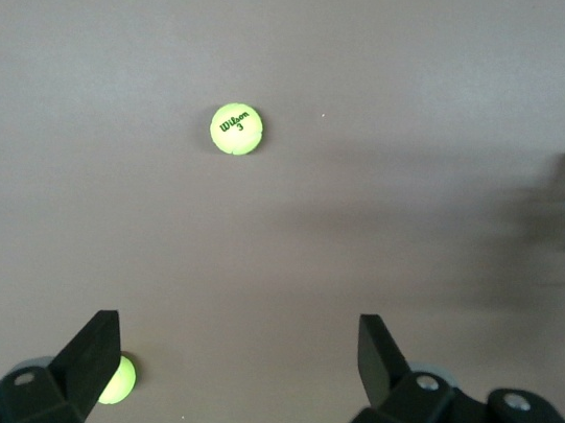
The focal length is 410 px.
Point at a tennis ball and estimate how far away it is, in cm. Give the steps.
Position in the image: (237, 122)
Opposite edges: (210, 129), (262, 129)
Size in pixels = 262 - 210 = 52 px
Actual size ~ 6.8 cm
Distance from the camera = focal length * actual size / size in pixels = 410 * 6.8 / 52 = 53.6 cm
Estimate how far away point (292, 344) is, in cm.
63.3
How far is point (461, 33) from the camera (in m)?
0.556
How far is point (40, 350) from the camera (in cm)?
63.0
